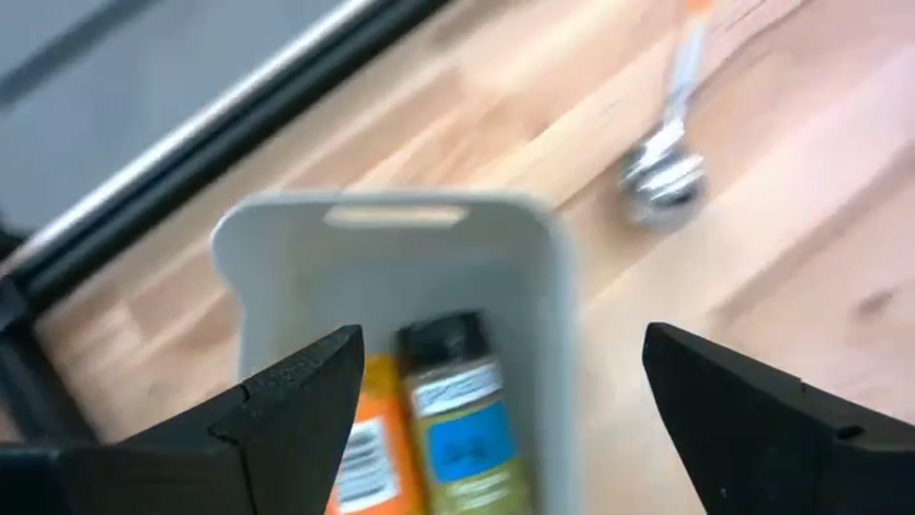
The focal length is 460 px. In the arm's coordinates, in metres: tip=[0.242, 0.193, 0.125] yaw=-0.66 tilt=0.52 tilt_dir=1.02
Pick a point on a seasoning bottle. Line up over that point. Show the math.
Seasoning bottle: at (449, 366)
Spot straight below the gripper: (498, 341)
Error right in the image ≈ -0.021 m
Error up in the image ≈ -0.010 m
Image right, in the arm's axes = (cos(yaw), sin(yaw)) = (cos(-0.66), sin(-0.66)) = (0.790, -0.613)
Image up, in the arm's axes = (-sin(yaw), cos(yaw)) = (0.613, 0.790)
Move = error right · image right + error up · image up = -0.021 · (0.790, -0.613) + (-0.010) · (0.613, 0.790) = (-0.023, 0.005) m
New position = tip + move = (0.242, 0.193) + (-0.023, 0.005) = (0.219, 0.198) m
Length of the move = √((-0.023)² + 0.005²) = 0.024 m
Lined up to begin with (within 0.02 m)? 0.024 ≥ 0.02, so no
